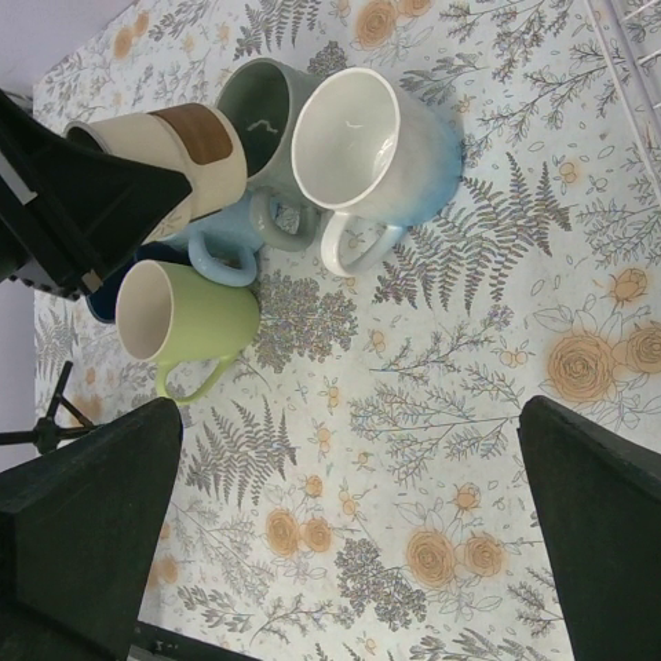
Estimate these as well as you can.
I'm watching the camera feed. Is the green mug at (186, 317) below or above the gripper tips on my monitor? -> above
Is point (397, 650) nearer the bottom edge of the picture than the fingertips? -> yes
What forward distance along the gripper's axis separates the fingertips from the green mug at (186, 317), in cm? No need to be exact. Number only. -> 23
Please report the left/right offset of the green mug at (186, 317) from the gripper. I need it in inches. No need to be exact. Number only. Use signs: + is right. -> -5
